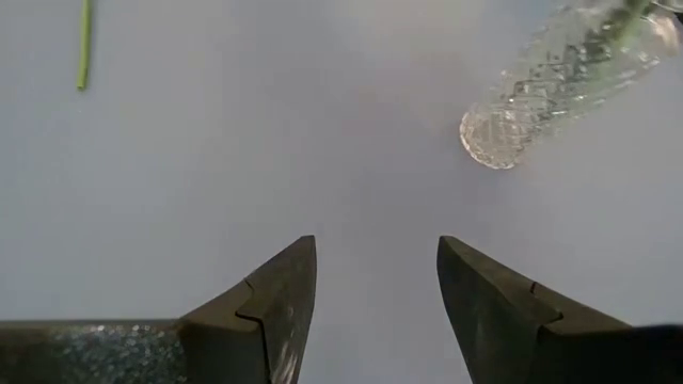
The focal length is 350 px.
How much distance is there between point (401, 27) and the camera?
0.318 metres

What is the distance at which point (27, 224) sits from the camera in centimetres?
19.4

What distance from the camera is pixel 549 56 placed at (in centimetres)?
18.6

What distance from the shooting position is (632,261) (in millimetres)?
241

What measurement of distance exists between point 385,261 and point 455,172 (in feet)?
0.292

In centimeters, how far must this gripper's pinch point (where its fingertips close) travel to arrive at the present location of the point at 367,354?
10.7

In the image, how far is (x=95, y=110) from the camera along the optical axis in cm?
23.3

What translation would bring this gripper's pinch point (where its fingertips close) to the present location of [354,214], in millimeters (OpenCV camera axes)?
(-6, -4, 117)

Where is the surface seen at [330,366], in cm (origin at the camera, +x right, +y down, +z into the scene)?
(-0.9, 9.3, 18.4)

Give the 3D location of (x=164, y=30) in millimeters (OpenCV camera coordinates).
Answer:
(-147, -131, 274)

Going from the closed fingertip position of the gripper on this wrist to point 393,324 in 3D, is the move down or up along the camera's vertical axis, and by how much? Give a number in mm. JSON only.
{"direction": "down", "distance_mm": 58}

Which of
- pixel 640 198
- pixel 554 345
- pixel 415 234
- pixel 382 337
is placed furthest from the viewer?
pixel 640 198

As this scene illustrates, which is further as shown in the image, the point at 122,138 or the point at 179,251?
the point at 122,138

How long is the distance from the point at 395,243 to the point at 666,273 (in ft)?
0.647

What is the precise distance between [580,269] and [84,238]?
0.312 metres

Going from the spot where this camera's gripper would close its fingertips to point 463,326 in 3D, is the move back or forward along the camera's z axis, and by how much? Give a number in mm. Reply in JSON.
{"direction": "back", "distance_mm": 24}

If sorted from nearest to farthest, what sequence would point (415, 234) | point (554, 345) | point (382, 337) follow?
point (554, 345) < point (382, 337) < point (415, 234)

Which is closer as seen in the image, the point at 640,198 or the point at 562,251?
the point at 562,251

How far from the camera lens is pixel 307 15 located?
307 mm

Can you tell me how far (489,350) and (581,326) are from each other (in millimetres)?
23

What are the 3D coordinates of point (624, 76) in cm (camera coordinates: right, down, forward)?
(14.1, -6.0, 17.3)

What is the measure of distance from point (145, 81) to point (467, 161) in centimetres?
24.6

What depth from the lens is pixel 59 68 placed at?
0.243m

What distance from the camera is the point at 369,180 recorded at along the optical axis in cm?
24.0

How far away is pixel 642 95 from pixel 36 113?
499 mm

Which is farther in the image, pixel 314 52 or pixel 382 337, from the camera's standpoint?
pixel 314 52

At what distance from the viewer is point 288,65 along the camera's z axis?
0.907ft
